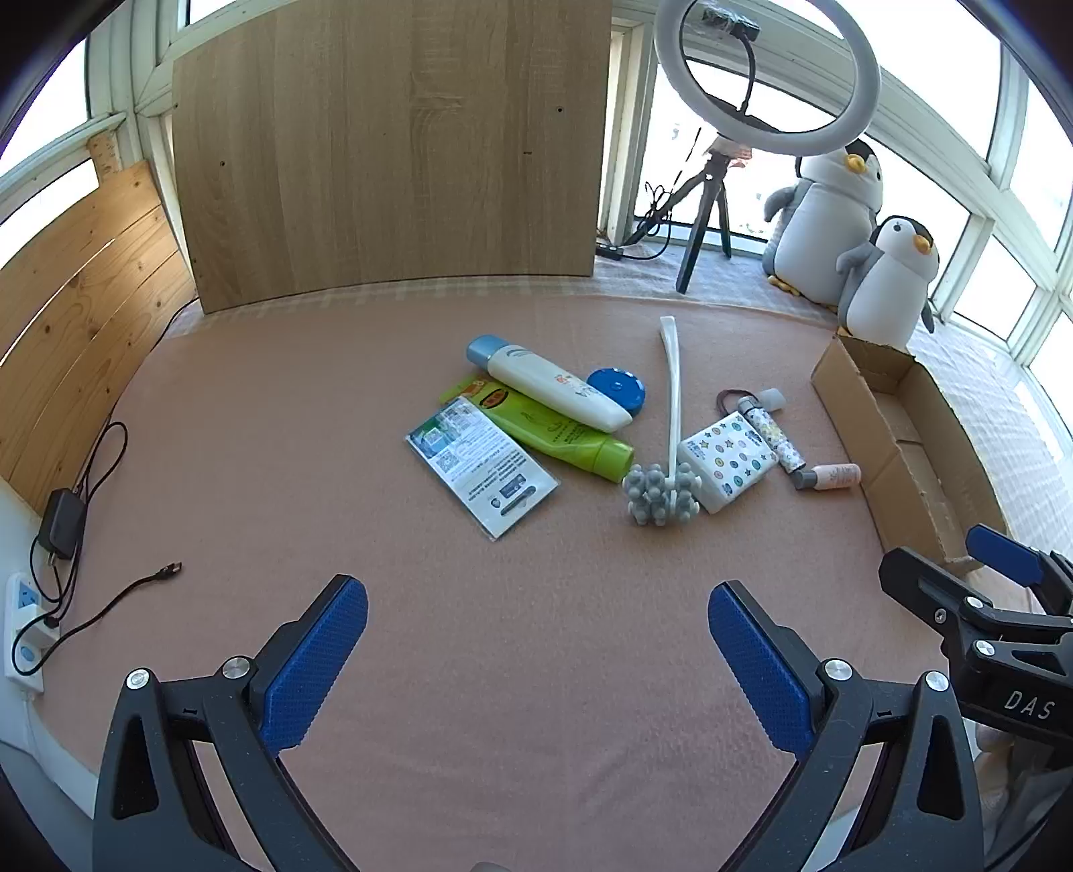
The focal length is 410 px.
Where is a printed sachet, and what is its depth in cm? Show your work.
Location: (481, 465)
Endpoints: (450, 489), (510, 437)
Size in pixels = sqrt((510 - 450)^2 + (489 - 437)^2) = 79 px
True size: about 5.5 cm
Depth = focal length * true size / size in pixels = 410 * 5.5 / 79 = 28.5 cm
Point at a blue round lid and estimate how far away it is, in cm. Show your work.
Location: (617, 386)
Endpoints: (597, 369), (644, 403)
Size in pixels = sqrt((644 - 597)^2 + (403 - 369)^2) = 58 px
True size: about 4.9 cm
Depth = focal length * true size / size in pixels = 410 * 4.9 / 58 = 34.6 cm
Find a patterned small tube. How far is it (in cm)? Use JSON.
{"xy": [775, 428], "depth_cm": 31.5}
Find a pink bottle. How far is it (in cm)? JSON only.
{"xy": [830, 475], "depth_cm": 28.0}
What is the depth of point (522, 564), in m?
0.250
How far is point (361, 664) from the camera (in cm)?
20.3
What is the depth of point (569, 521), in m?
0.269
